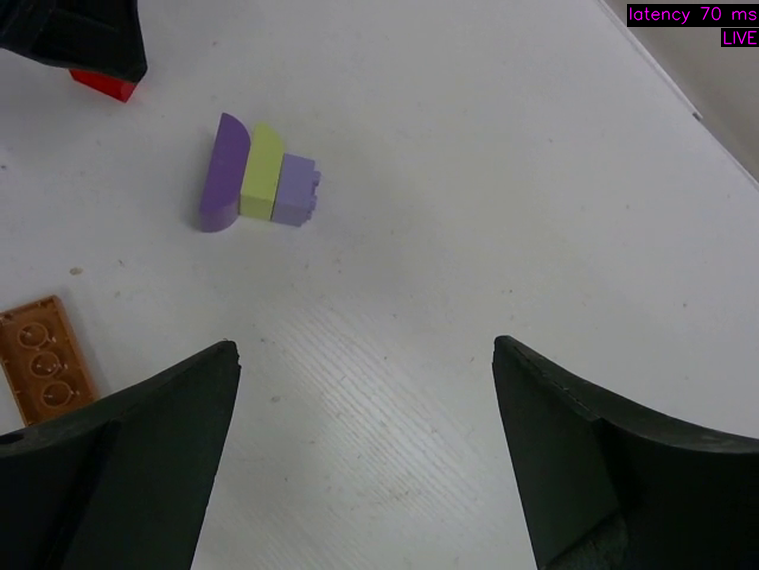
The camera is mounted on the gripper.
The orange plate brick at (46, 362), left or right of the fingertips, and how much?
left by 0.163 m

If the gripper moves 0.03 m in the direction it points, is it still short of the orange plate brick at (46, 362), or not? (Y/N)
Y

